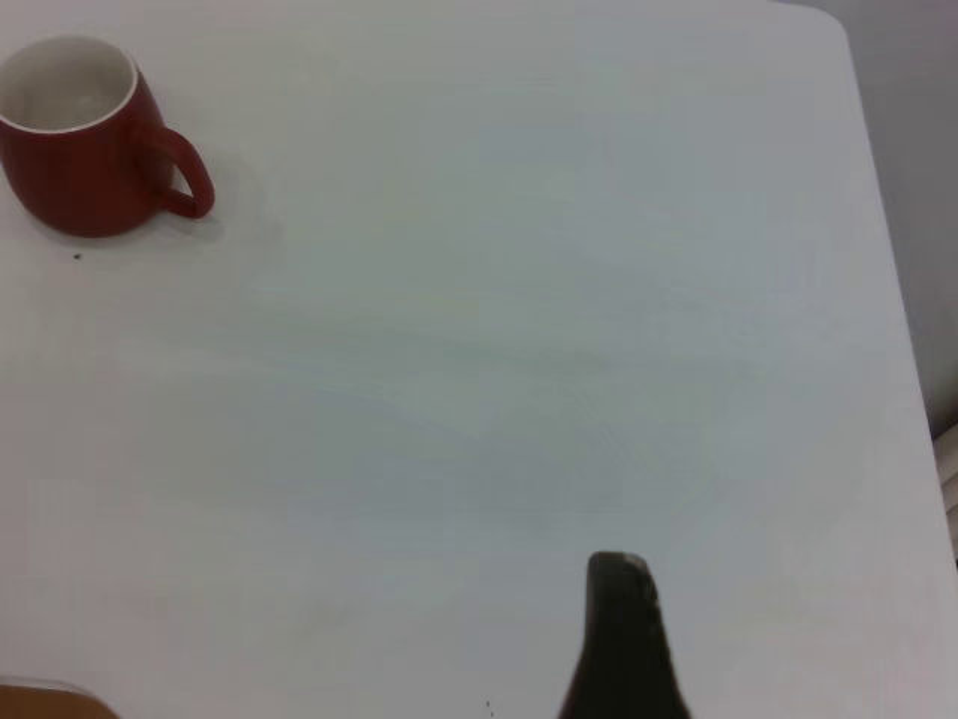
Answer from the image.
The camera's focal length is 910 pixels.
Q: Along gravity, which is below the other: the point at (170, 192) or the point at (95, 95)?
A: the point at (170, 192)
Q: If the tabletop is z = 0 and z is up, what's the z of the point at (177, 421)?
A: around 0.0 inches
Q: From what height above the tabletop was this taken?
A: around 17.7 inches
